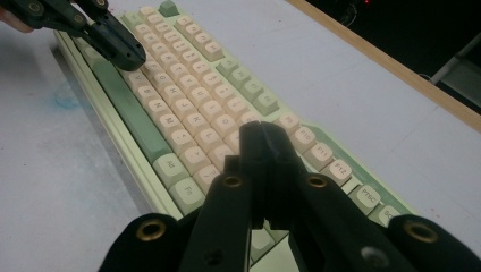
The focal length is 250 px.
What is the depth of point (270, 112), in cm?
22.3
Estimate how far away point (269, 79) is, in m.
0.304
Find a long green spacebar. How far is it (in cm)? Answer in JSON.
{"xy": [152, 144], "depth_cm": 17.9}
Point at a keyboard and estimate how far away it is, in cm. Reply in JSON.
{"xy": [174, 107], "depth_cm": 20.7}
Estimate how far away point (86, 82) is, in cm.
21.6
